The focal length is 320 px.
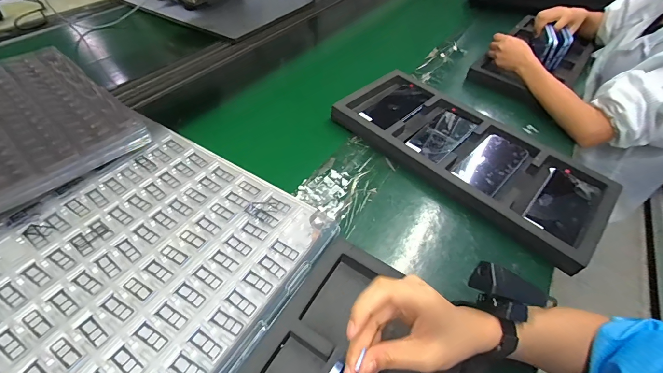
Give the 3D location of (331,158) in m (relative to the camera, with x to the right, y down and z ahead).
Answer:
(0.000, -0.051, 0.582)

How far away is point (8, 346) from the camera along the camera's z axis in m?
0.33

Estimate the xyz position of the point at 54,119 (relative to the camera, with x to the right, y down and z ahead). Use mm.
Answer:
(-445, -107, 512)

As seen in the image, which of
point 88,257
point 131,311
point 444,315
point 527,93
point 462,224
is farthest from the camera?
point 527,93

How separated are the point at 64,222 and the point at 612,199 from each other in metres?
0.83

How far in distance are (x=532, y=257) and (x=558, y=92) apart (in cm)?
42.2

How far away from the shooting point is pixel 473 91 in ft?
2.64

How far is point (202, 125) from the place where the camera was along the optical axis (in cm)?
254.7

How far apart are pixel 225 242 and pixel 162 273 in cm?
8.1

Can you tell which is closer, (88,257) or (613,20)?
(88,257)

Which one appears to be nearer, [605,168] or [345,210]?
[345,210]

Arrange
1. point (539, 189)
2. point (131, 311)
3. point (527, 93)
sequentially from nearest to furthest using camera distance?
point (131, 311), point (539, 189), point (527, 93)

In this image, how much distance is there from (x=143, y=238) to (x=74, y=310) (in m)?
0.10

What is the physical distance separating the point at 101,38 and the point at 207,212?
2.984 ft

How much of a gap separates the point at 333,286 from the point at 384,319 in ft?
0.52

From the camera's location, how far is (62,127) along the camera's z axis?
0.50 m

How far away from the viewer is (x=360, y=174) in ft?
1.85

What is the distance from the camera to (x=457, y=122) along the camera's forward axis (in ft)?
2.21

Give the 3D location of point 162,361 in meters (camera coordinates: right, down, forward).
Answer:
(-0.174, 0.180, 0.328)

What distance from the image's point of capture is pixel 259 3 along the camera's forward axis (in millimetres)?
1183

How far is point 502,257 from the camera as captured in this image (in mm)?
475

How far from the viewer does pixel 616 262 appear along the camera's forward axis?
1.27 meters

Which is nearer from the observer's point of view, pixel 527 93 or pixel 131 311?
pixel 131 311
